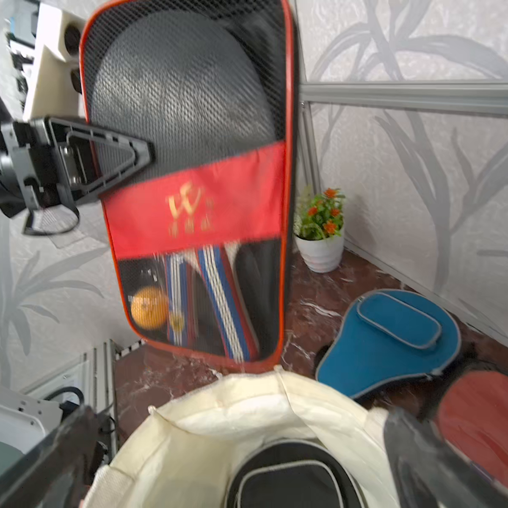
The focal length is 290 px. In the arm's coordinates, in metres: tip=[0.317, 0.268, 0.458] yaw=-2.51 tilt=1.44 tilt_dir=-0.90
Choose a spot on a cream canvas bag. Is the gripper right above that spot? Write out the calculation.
Cream canvas bag: at (236, 405)
Spot straight below the gripper: below the image
Offset right in the image ≈ -0.058 m
Offset up in the image ≈ 0.118 m
Image right, in the arm's axes = (cos(yaw), sin(yaw)) = (cos(-2.51), sin(-2.51)) = (-0.807, -0.590)
Image up, in the arm's axes = (-sin(yaw), cos(yaw)) = (0.590, -0.807)
Move = offset right × image right + offset up × image up = -0.058 × (-0.807, -0.590) + 0.118 × (0.590, -0.807) = (0.116, -0.061) m
Target = tip + move = (0.317, 0.268) + (0.116, -0.061) = (0.433, 0.207) m
Distance to move = √(0.116² + (-0.061)²) = 0.131 m
Lined up (within 0.02 m)? 0.131 ≥ 0.02, so no
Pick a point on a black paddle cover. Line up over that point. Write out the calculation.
Black paddle cover: at (294, 475)
Spot straight below the gripper: below the image
Offset right in the image ≈ -0.031 m
Offset up in the image ≈ 0.127 m
Image right, in the arm's axes = (cos(yaw), sin(yaw)) = (cos(-2.51), sin(-2.51)) = (-0.807, -0.590)
Image up, in the arm's axes = (-sin(yaw), cos(yaw)) = (0.590, -0.807)
Move = offset right × image right + offset up × image up = -0.031 × (-0.807, -0.590) + 0.127 × (0.590, -0.807) = (0.100, -0.084) m
Target = tip + move = (0.317, 0.268) + (0.100, -0.084) = (0.417, 0.184) m
Distance to move = √(0.100² + (-0.084)²) = 0.131 m
Lined up before the move (within 0.02 m)? 0.131 ≥ 0.02, so no
